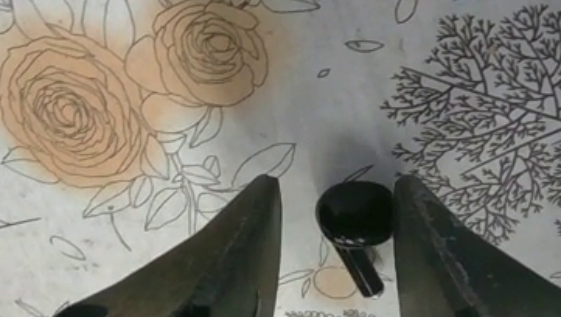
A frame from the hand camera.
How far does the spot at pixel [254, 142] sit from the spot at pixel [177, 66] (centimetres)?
The direct distance between the spot at pixel [177, 66] and the spot at pixel [254, 142] works out to 2.5 cm.
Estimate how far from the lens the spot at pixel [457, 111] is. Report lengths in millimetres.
Relative to the camera, the spot at pixel [457, 111] sits at a depth of 141 mm.
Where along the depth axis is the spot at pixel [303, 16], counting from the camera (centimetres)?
The spot at pixel [303, 16] is at a depth of 13.9 cm.
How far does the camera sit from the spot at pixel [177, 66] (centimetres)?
The distance from the camera to the spot at pixel [177, 66] is 15.3 cm.
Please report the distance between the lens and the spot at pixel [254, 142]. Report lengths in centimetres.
The spot at pixel [254, 142] lies at roughly 15.8 cm from the camera.
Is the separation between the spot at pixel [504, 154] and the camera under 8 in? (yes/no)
yes
